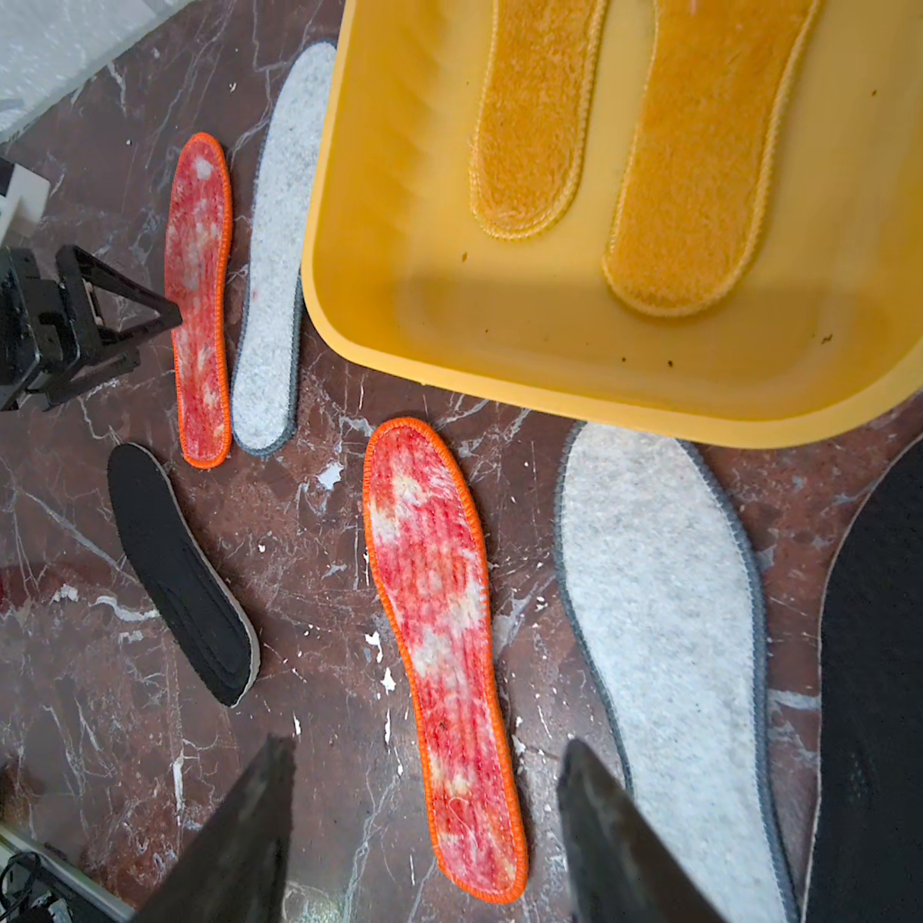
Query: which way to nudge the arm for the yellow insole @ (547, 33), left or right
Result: Right
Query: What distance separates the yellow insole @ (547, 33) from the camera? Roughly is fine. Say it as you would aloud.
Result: Twenty-six centimetres
